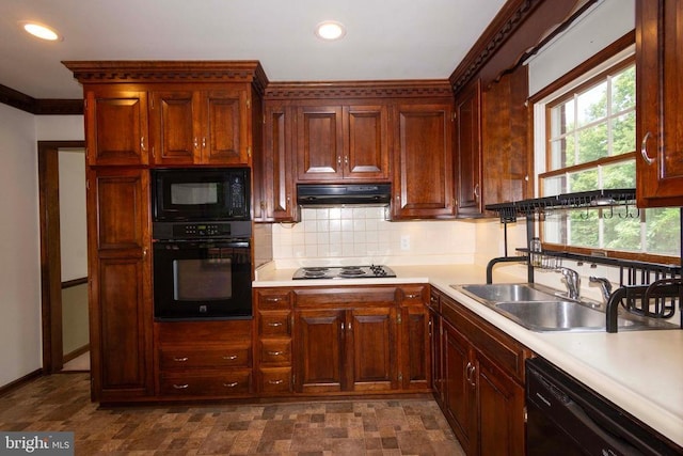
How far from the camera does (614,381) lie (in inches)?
34.5

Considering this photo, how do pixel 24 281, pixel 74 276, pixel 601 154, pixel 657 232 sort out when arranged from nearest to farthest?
pixel 657 232
pixel 601 154
pixel 24 281
pixel 74 276

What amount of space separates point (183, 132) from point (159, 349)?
1.48m

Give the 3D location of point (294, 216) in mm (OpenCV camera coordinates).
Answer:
(-365, -90, 2719)

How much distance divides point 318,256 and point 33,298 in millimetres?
2442

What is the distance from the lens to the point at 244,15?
5.94ft

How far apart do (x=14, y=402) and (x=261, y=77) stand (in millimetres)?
3020

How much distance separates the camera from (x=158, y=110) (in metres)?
2.39

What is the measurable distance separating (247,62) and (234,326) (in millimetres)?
1771

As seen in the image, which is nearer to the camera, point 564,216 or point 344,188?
point 564,216

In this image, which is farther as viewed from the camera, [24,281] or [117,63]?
[24,281]

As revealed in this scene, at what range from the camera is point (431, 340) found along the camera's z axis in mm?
2465

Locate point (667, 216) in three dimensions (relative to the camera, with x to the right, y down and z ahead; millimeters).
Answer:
(1367, -49, 1484)

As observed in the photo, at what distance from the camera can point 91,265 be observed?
2.38 meters

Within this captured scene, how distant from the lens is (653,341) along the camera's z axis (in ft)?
3.74

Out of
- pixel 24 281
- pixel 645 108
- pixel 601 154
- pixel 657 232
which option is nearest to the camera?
pixel 645 108

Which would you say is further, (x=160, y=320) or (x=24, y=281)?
(x=24, y=281)

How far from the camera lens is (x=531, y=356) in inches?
48.6

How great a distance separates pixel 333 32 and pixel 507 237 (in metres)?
1.84

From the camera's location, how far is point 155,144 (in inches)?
93.8

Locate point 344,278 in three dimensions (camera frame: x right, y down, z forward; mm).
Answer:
(19, 357, 2521)

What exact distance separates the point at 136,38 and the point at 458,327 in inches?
96.3

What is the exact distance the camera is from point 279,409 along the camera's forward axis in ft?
8.11
